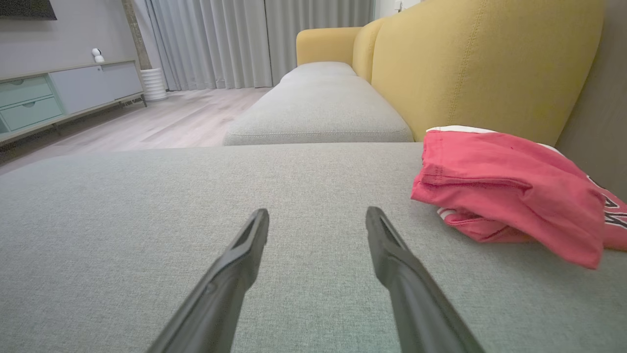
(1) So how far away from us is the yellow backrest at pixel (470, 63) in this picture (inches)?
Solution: 20 inches.
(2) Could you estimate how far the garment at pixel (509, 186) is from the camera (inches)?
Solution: 8 inches.
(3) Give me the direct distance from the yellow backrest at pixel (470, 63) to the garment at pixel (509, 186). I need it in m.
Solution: 0.44 meters.
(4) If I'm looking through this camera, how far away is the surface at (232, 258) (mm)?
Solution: 80 millimeters.
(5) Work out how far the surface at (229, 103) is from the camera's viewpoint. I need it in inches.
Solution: 108 inches.
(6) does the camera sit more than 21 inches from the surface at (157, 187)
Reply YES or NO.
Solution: NO.
